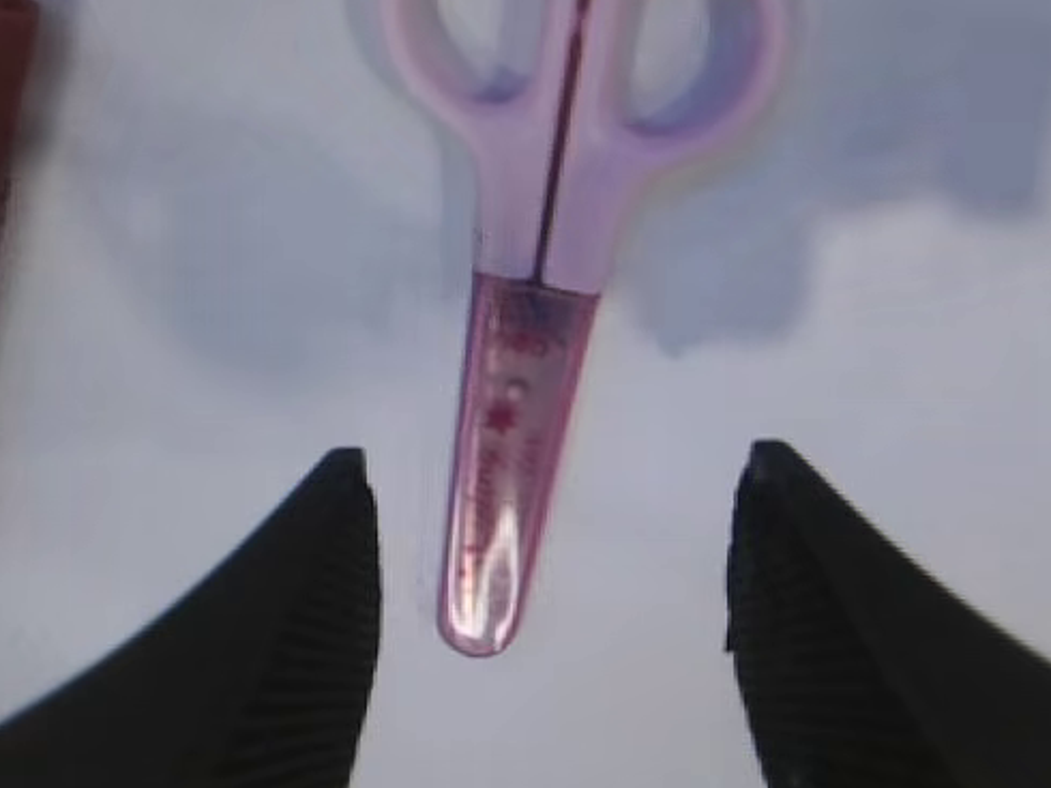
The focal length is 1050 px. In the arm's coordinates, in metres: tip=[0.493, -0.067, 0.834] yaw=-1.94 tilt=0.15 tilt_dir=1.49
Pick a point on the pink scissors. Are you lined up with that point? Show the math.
Pink scissors: pixel (565, 155)
Where the gripper would land: (576, 327)
Gap right in the image ~ -0.002 m
Gap up in the image ~ 0.025 m
Image right, in the arm's axes = (cos(yaw), sin(yaw)) = (cos(-1.94), sin(-1.94)) = (-0.361, -0.933)
Image up, in the arm's axes = (-sin(yaw), cos(yaw)) = (0.933, -0.361)
Move = gap right * image right + gap up * image up = -0.002 * (-0.361, -0.933) + 0.025 * (0.933, -0.361) = (0.024, -0.007) m
New position = tip + move = (0.493, -0.067) + (0.024, -0.007) = (0.517, -0.074) m
Length of the move = sqrt(0.024**2 + (-0.007)**2) = 0.025 m
Lined up (within 0.02 m)? 0.025 >= 0.02, so no
